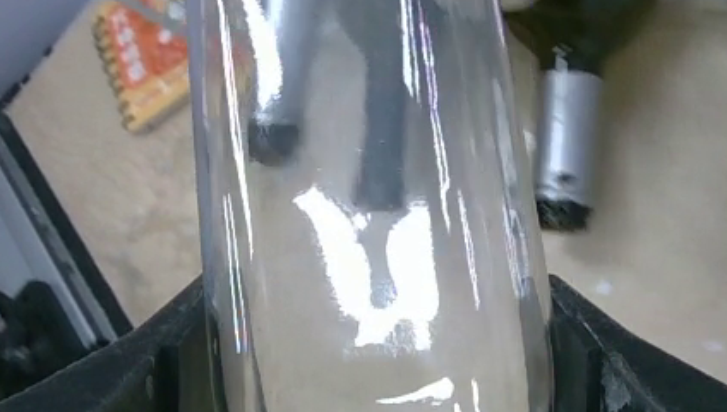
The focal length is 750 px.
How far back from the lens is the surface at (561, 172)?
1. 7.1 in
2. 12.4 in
2
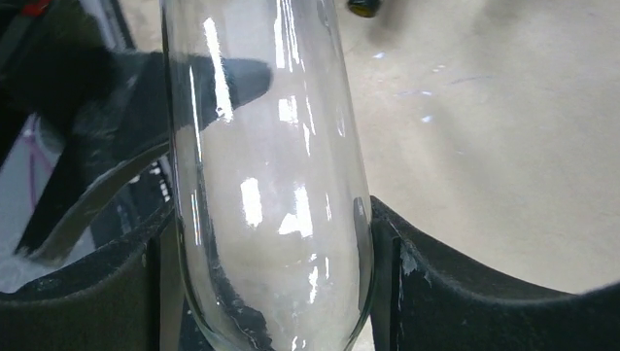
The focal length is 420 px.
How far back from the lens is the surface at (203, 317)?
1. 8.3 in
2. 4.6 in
2
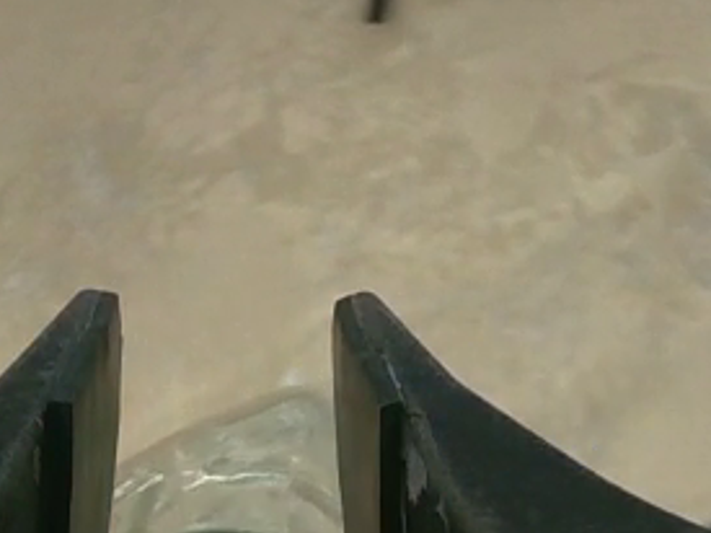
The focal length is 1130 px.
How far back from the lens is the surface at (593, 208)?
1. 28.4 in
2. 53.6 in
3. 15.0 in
3
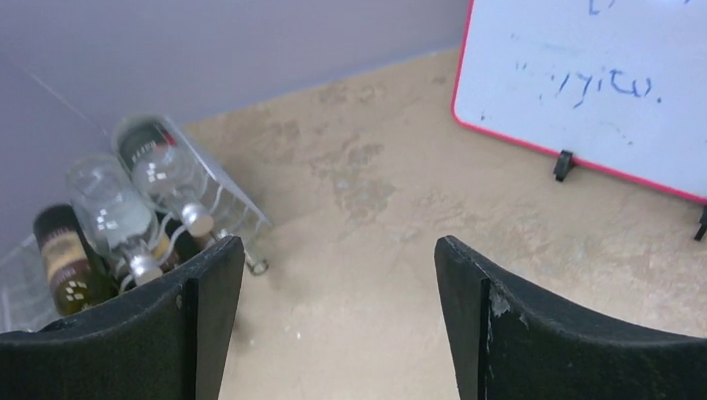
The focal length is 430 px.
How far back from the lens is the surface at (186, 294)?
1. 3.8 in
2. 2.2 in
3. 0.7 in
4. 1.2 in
1
